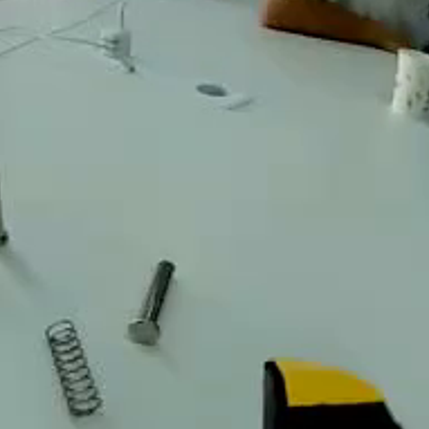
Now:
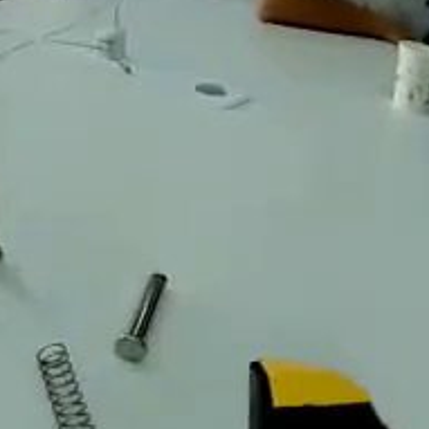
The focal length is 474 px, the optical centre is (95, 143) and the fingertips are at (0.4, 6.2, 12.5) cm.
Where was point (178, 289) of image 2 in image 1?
[185, 278]
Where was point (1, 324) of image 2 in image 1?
[5, 303]
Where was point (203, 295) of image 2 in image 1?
[209, 286]
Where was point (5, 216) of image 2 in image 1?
[10, 201]
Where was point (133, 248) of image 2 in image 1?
[138, 239]
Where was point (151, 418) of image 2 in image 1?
[161, 404]
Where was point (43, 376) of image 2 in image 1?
[52, 352]
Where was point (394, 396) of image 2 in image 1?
[396, 391]
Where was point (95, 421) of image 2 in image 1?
[103, 396]
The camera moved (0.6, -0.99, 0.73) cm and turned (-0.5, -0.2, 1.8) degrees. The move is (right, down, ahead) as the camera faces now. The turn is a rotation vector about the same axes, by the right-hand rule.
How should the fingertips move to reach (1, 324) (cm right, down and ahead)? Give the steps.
In image 1: (5, 303)
Lens distortion: too large to triangulate
Estimated depth ≈ 24.6 cm
Right of the camera ≈ -5.3 cm
Down from the camera ≈ 10.1 cm
From the fingertips = (right, down, depth) - fingertips = (-5.3, 10.1, 24.6) - (0.4, 6.2, 12.5) = (-5.7, 3.9, 12.1) cm
If I closed now, would that point be between the fingertips? no
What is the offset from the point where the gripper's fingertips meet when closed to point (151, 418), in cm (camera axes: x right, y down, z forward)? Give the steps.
In image 1: (161, 404)
Lens distortion: too large to triangulate
Estimated depth ≈ 19.3 cm
Right of the camera ≈ 2.6 cm
Down from the camera ≈ 12.8 cm
From the fingertips = (right, down, depth) - fingertips = (2.6, 12.8, 19.3) - (0.4, 6.2, 12.5) = (2.2, 6.6, 6.8) cm
If I closed now, would that point be between the fingertips? no
